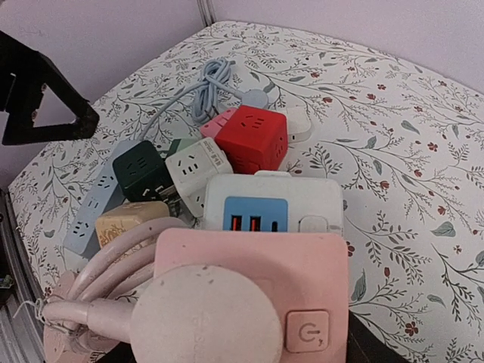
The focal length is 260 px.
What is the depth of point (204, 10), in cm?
64.0
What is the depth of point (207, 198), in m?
0.140
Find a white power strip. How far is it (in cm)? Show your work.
Location: (266, 200)
Opposite edges: (205, 199), (341, 204)
Apparent size = √((341 - 205)² + (204 - 199)²) = 136 px
Physical size ≈ 7.5 cm
Distance = focal length × physical size / apparent size = 260 × 7.5 / 136 = 14.3 cm
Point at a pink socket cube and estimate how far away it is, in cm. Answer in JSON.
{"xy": [207, 128], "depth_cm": 34.3}
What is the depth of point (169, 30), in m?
0.610
